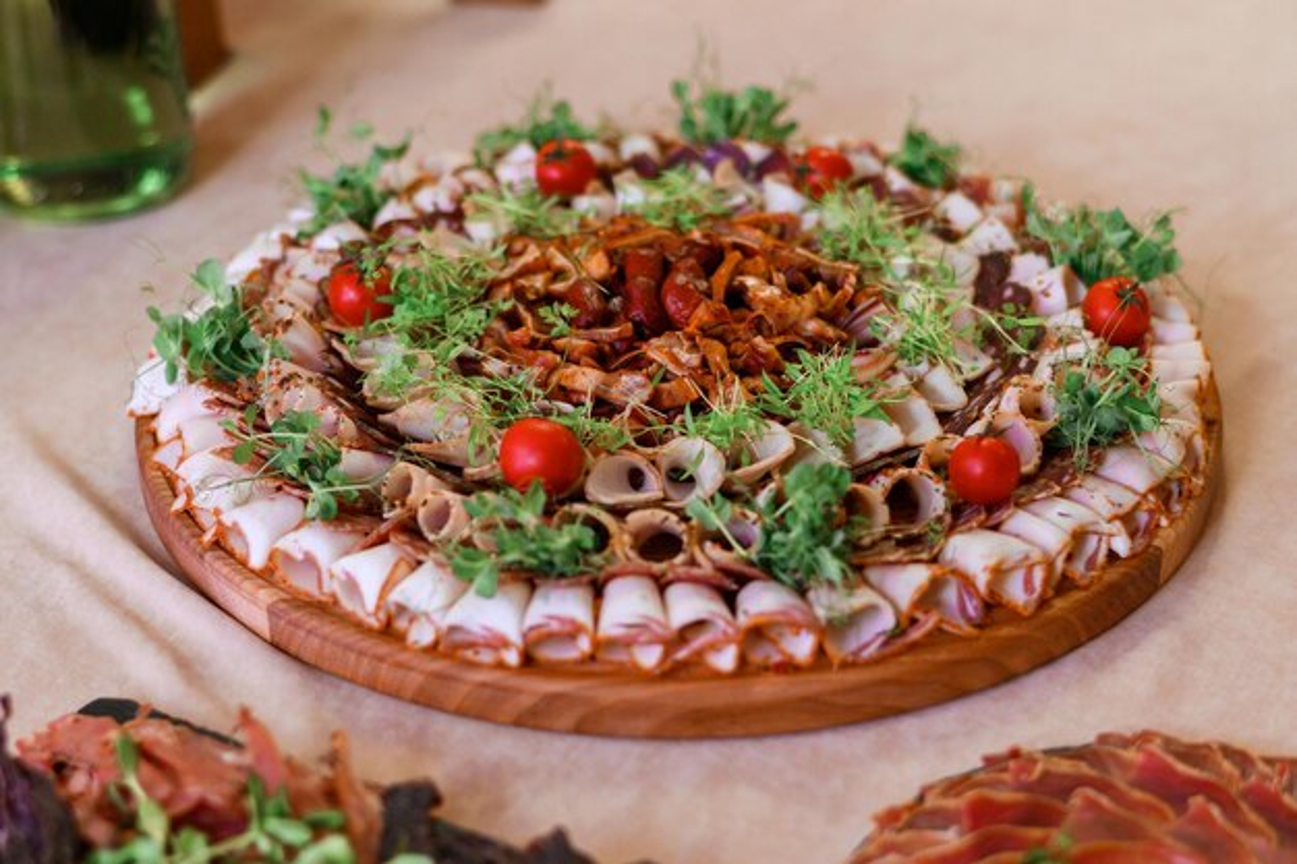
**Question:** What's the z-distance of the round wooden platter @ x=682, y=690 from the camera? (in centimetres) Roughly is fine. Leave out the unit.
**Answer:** 80

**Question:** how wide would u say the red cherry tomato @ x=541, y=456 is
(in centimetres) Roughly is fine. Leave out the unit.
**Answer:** 3

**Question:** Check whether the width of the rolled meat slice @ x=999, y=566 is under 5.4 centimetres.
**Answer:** yes

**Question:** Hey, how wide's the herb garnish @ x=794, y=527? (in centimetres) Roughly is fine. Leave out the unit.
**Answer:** 6

